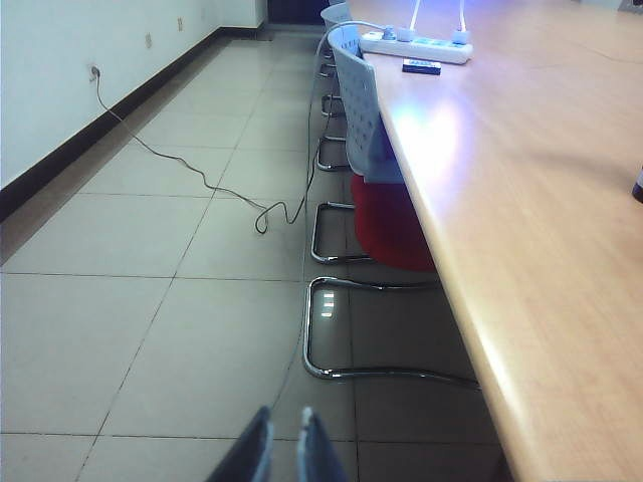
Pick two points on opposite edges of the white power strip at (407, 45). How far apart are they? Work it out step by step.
Real size: about 27.6 cm
Opposite edges: (361, 40), (471, 54)
Apparent size = sqrt((471 - 361)^2 + (54 - 40)^2) = 111 px
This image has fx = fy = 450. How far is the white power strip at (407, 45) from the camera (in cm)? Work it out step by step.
Depth = focal length * real size / apparent size = 450 * 27.6 / 111 = 111.9 cm
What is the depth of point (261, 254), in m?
1.76
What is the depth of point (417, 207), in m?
0.47
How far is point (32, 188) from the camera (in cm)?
207.0
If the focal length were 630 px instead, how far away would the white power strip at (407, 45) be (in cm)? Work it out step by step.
Depth = focal length * real size / apparent size = 630 * 27.6 / 111 = 156.6 cm
